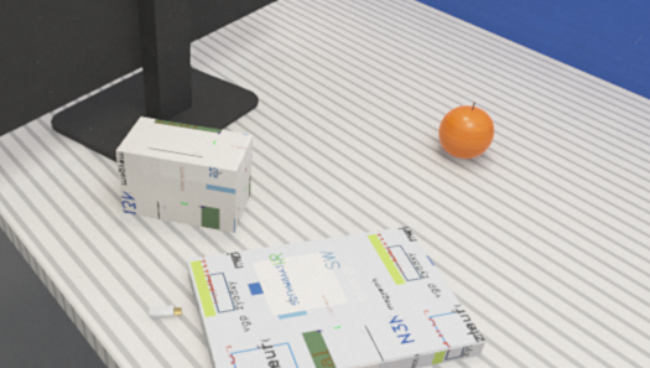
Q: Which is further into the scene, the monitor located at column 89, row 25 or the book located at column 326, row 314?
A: The monitor
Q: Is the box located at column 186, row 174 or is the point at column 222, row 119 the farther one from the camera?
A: The point at column 222, row 119
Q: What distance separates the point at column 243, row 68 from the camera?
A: 94cm
